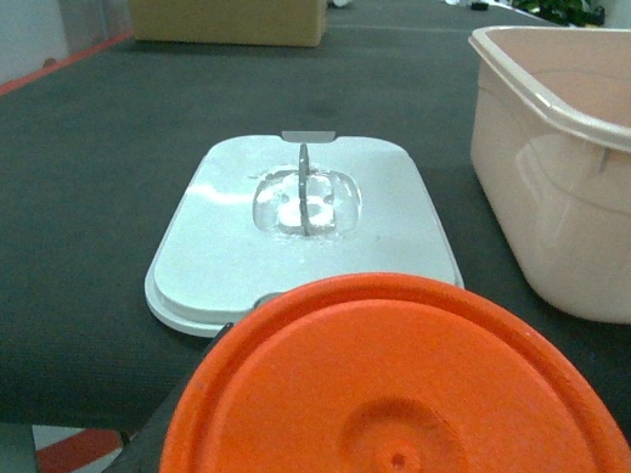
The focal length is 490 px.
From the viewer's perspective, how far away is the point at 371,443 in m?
0.071

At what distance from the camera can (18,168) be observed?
0.555m

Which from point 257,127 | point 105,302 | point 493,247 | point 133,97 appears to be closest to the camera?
point 105,302

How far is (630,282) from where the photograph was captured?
0.993ft

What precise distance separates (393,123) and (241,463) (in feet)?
2.283

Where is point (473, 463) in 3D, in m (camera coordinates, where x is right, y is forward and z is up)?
(0.021, 0.067, -0.031)

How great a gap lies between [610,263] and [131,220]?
1.274 feet

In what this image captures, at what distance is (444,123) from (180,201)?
420 mm

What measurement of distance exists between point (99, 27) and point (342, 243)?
1141 millimetres

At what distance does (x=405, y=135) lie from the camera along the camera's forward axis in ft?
2.212

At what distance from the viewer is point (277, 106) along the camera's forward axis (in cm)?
78.0

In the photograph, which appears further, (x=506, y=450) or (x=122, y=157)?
(x=122, y=157)

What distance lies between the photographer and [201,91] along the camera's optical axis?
2.780 feet

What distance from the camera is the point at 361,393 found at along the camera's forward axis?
0.072 m

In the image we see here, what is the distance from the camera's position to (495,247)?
0.432 m

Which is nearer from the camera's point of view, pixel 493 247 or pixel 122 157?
pixel 493 247

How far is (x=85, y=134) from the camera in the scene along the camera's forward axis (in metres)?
0.657

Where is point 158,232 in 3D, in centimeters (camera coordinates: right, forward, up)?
(-14.3, 44.4, 0.3)

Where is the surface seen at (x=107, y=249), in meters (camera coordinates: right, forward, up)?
(-0.178, 0.417, -0.012)

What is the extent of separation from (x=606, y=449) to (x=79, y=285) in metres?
0.382

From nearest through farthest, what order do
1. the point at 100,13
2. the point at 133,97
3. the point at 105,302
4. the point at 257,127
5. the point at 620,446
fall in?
the point at 620,446 → the point at 105,302 → the point at 257,127 → the point at 133,97 → the point at 100,13

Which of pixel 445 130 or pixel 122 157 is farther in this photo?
pixel 445 130

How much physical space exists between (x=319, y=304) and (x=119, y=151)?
598 millimetres
